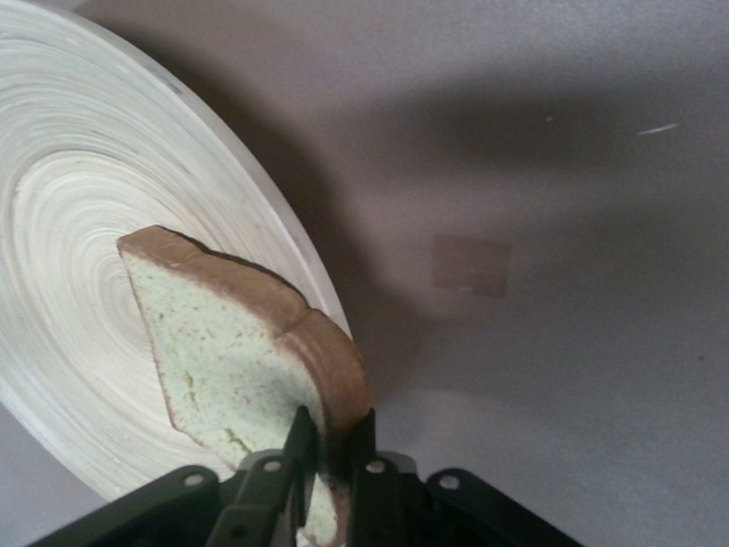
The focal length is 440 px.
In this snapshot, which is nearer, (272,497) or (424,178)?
(272,497)

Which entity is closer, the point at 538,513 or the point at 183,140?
the point at 183,140

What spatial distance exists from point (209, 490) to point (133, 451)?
0.22 m

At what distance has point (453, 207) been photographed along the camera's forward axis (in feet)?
0.53

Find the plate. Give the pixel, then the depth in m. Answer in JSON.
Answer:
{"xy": [80, 171], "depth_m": 0.211}

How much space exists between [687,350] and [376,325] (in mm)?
117

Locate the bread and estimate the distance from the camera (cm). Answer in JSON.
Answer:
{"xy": [229, 343], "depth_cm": 16.2}

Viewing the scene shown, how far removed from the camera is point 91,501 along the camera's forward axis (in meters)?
0.40

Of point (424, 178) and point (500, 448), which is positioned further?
point (500, 448)

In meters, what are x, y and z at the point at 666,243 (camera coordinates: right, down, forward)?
(0.095, -0.010, 0.139)

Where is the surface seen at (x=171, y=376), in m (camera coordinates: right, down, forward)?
(-0.087, 0.045, 0.196)

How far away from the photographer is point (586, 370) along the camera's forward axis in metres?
0.17

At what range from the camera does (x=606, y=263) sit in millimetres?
149

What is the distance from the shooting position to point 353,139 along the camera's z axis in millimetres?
167

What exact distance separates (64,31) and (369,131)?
0.11m

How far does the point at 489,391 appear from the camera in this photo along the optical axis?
190mm

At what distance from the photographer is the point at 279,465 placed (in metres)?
0.12

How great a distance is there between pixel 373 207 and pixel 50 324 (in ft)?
0.79

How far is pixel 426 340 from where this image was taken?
0.19m
